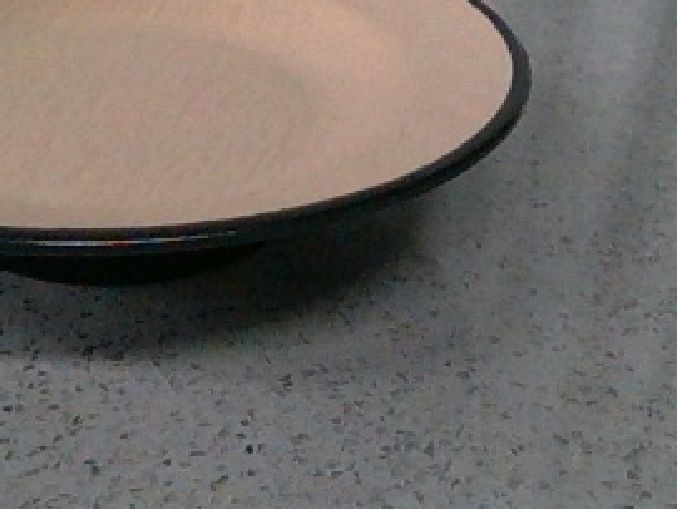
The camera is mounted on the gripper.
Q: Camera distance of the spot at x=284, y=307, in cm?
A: 24.7 cm
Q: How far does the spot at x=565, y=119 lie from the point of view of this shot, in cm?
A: 36.2 cm
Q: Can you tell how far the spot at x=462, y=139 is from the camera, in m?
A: 0.224 m
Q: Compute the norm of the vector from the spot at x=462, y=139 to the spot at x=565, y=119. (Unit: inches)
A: 5.9 in
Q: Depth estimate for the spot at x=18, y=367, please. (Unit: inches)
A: 8.7 in
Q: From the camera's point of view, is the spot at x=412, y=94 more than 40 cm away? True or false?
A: false
